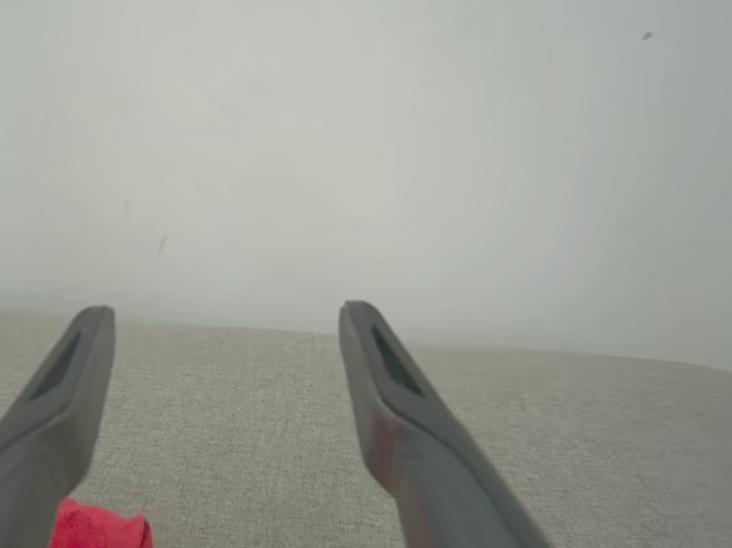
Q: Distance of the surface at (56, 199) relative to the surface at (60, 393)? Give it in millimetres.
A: Taking depth into account, the surface at (60, 393) and the surface at (56, 199) are 511 mm apart.
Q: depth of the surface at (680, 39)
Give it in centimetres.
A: From the viewpoint of this photo, the surface at (680, 39) is 50.0 cm away.
